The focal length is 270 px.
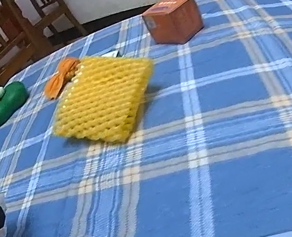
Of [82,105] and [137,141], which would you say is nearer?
[137,141]

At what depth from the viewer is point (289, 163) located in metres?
0.141

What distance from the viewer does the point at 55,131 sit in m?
0.238

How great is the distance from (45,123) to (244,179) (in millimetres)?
233

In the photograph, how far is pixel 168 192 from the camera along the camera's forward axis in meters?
0.161

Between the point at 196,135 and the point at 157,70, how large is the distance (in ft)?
0.362

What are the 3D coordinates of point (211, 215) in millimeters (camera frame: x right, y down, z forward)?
(36, 52, 138)

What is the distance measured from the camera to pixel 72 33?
2.441 m

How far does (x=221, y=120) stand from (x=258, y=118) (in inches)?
1.06

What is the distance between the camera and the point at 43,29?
1955mm

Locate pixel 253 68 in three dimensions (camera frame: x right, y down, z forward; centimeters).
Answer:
(9.1, -4.8, 21.8)

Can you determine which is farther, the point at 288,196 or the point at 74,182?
the point at 74,182

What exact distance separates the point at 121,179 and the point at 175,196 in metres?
0.045

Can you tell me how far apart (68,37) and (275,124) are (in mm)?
2614

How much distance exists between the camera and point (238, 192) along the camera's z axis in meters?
0.141

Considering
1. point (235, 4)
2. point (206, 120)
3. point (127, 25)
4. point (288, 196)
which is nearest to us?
point (288, 196)

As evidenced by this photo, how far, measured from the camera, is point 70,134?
23.0 cm

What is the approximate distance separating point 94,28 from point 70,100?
2.298 m

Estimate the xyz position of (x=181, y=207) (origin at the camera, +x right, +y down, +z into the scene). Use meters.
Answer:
(0.021, 0.051, 0.149)

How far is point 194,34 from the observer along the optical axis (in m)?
0.306

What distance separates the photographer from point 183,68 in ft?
0.850

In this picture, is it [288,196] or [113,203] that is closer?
[288,196]

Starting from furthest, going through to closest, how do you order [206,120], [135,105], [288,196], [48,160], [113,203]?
[48,160], [135,105], [206,120], [113,203], [288,196]
